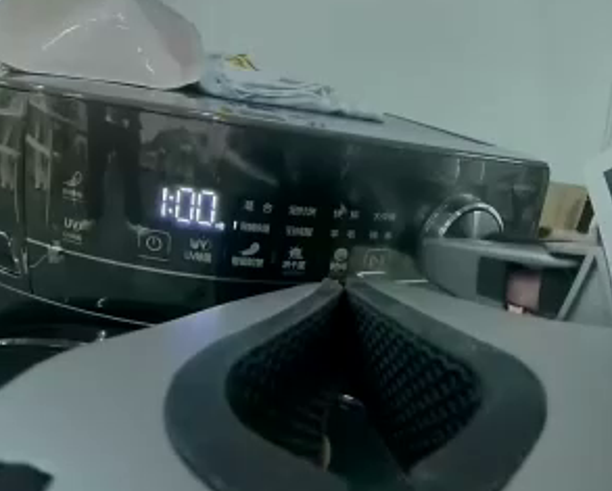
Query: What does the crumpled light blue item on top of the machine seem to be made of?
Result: Fabric or thin plastic
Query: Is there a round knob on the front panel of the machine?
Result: Yes, there is a round knob toward the right side of the panel.
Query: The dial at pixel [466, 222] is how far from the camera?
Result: approximately 193 mm
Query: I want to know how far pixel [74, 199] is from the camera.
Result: approximately 163 mm
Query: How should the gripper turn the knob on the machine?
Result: Grip it gently by its outer rim and rotate it slowly without pulling on it.
